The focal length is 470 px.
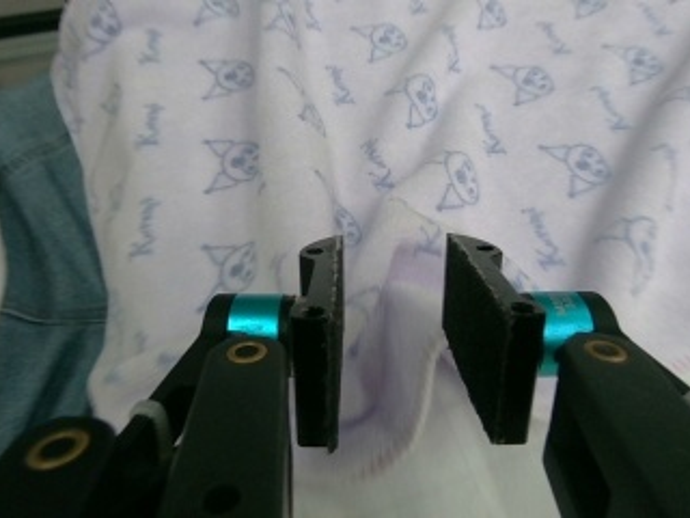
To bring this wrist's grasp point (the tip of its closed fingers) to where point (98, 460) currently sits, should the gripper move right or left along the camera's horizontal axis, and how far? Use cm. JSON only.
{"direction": "left", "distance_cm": 3.7}

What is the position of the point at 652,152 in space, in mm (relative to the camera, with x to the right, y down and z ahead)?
(130, -45, 196)

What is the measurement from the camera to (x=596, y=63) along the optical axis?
8.88 inches

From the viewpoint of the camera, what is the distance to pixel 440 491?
0.426 feet

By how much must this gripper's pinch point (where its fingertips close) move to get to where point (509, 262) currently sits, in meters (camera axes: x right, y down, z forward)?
(0.049, -0.005, 0.053)

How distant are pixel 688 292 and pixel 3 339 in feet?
0.995

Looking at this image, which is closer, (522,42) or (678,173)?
(678,173)

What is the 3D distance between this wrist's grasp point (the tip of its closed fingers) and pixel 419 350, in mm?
37

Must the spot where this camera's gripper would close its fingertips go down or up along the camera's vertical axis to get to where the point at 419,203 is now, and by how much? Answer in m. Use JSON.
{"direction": "up", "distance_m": 0.028}

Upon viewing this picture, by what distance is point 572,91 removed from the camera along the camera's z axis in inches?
8.46

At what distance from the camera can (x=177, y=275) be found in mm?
163

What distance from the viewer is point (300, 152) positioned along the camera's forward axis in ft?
0.595

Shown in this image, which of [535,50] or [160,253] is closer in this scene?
[160,253]

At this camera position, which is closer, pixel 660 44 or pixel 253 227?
pixel 253 227

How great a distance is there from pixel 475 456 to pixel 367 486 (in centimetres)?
3.2

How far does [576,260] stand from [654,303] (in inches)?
1.13

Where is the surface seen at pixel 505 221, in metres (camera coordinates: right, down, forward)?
(0.061, -0.014, 0.177)

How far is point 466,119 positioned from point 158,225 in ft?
0.442

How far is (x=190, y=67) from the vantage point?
0.720 feet

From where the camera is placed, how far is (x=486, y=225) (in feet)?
0.575

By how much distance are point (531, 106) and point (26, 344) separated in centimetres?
27.8

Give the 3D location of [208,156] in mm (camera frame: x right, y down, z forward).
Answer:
(-56, -42, 191)

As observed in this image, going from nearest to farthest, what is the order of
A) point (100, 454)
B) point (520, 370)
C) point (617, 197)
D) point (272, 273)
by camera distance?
point (100, 454) → point (520, 370) → point (272, 273) → point (617, 197)

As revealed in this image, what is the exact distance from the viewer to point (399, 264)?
16.2cm

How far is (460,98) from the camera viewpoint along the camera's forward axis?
0.211m

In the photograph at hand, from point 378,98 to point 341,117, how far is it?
2.1 centimetres

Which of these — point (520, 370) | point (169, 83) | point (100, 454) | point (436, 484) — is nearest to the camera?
point (100, 454)
